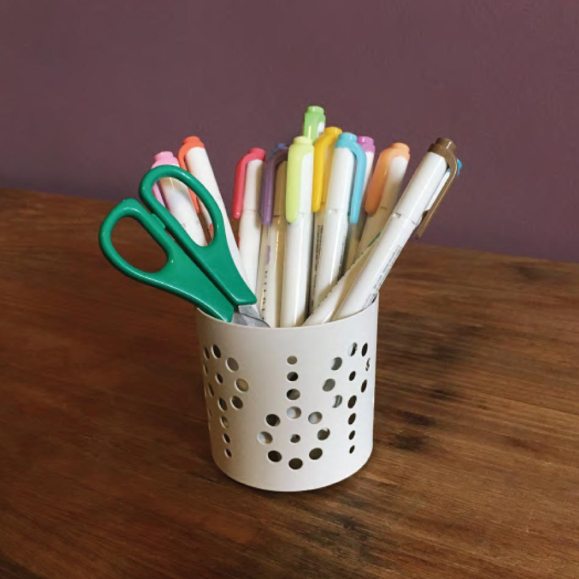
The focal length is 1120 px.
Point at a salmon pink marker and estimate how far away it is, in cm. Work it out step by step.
Position in the image: (207, 177)
Edge pixels: (188, 137), (246, 280)
Apparent span = √((246 - 188)² + (280 - 137)²) = 154 px
True span ≈ 7.9 cm
Depth = focal length × true span / apparent span = 1120 × 7.9 / 154 = 57.5 cm
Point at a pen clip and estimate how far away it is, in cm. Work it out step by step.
Position in the image: (453, 169)
Edge pixels: (419, 238), (450, 139)
Apparent span = √((450 - 419)² + (238 - 139)²) = 104 px
True span ≈ 5.0 cm
Depth = focal length × true span / apparent span = 1120 × 5.0 / 104 = 53.8 cm
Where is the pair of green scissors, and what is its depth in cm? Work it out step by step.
Position in the image: (184, 254)
Edge pixels: (133, 199), (257, 326)
Apparent span = √((257 - 133)² + (326 - 199)²) = 177 px
True span ≈ 8.6 cm
Depth = focal length × true span / apparent span = 1120 × 8.6 / 177 = 54.4 cm
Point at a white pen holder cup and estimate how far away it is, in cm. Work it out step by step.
Position in the image: (290, 400)
Edge pixels: (208, 411), (372, 387)
Apparent span = √((372 - 208)² + (411 - 387)²) = 166 px
True span ≈ 8.2 cm
Depth = focal length × true span / apparent span = 1120 × 8.2 / 166 = 55.3 cm
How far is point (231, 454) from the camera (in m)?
0.573
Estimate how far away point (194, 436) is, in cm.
62.6
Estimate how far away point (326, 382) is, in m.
0.553
